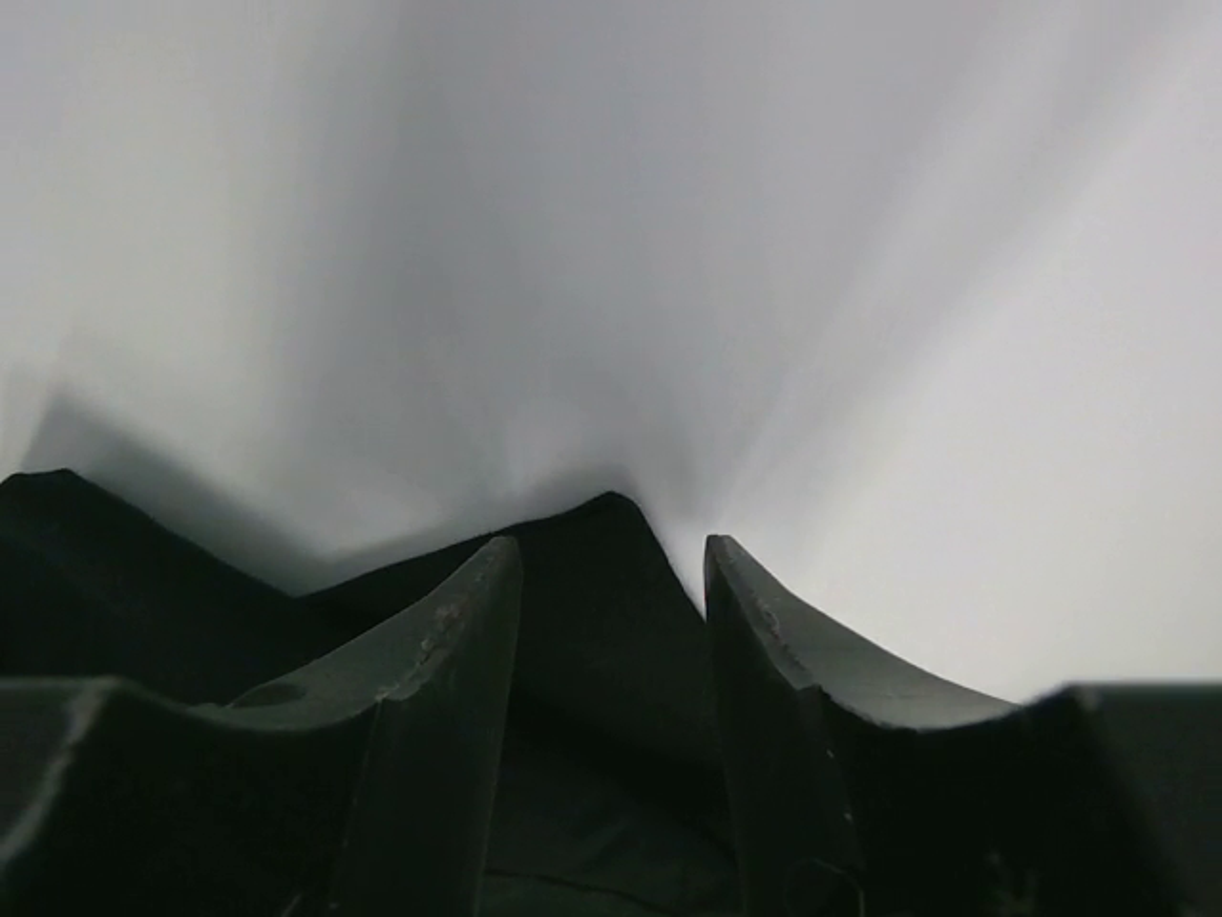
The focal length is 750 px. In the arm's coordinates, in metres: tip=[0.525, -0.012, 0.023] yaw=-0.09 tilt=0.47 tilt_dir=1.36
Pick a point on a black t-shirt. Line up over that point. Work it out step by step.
Black t-shirt: at (608, 631)
Spot straight below the gripper: (607, 540)
Gap right in the image ≈ 0.000 m
Gap up in the image ≈ -0.024 m
Image right, in the arm's axes = (cos(yaw), sin(yaw)) = (cos(-0.09), sin(-0.09)) = (0.996, -0.090)
Image up, in the arm's axes = (-sin(yaw), cos(yaw)) = (0.090, 0.996)
Move = gap right × image right + gap up × image up = 0.000 × (0.996, -0.090) + (-0.024) × (0.090, 0.996) = (-0.002, -0.024) m
New position = tip + move = (0.525, -0.012) + (-0.002, -0.024) = (0.523, -0.036) m
Length of the move = √((-0.002)² + (-0.024)²) = 0.024 m
Lined up before moving (within 0.02 m)? 0.024 ≥ 0.02, so no
